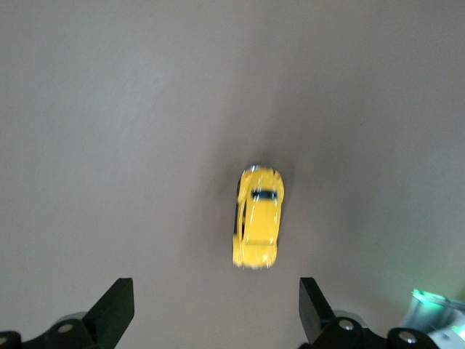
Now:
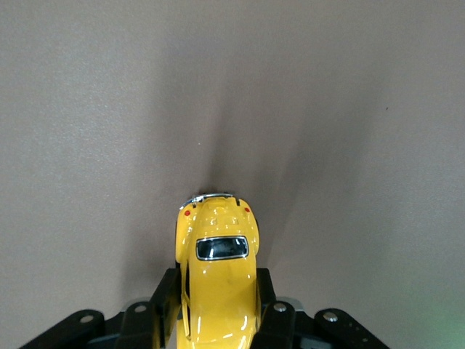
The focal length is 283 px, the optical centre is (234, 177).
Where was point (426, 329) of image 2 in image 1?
[379, 263]
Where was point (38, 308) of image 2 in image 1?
[157, 222]
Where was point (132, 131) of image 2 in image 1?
[214, 131]
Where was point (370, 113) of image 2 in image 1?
[349, 126]
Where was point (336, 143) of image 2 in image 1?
[327, 143]
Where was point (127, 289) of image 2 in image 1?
[203, 217]
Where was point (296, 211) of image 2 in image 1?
[301, 181]
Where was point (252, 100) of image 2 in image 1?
[279, 117]
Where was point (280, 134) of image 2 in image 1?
[294, 136]
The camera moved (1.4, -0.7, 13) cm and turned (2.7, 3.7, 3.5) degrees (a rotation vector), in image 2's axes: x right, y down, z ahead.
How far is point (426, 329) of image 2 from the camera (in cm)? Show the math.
Match in image 1: (379, 263)
Lens distortion: small
Corrected for the turn = (379, 263) rotated by (-2.7, -3.7, -3.5) degrees = (364, 266)
Shift in y = 266 − 329 = -63 px
Pixels from centre = 266 − 177 = 89 px
Depth = (focal length × move down − pixels from centre × move ahead) / shift = (283 × (-0.7) − 89 × 13) / (-63) = (-198.1 − 1157) / (-63) = -1355.1 / (-63) = 21.5 cm
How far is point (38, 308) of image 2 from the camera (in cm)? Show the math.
Match in image 1: (157, 222)
Lens distortion: small
Corrected for the turn = (157, 222) rotated by (-2.7, -3.7, -3.5) degrees = (140, 242)
Shift in x = 140 − 38 = 102 px
Pixels from centre = 140 − 234 = -94 px
Depth = (focal length × move right − pixels from centre × move ahead) / shift = (283 × 1.4 − (-94) × 13) / 102 = (396.2 − (-1222)) / 102 = 1618.2 / 102 = 15.9 cm
